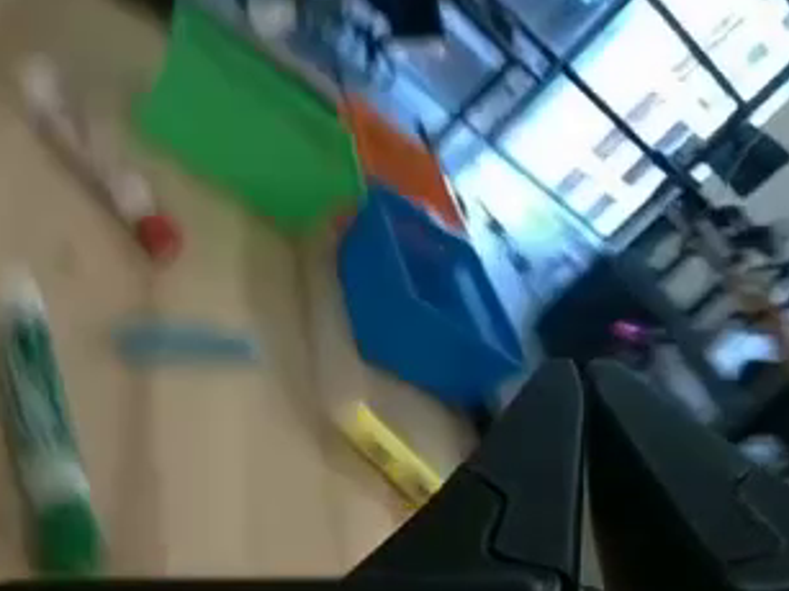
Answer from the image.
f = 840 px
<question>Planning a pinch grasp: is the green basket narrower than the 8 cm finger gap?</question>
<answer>no</answer>
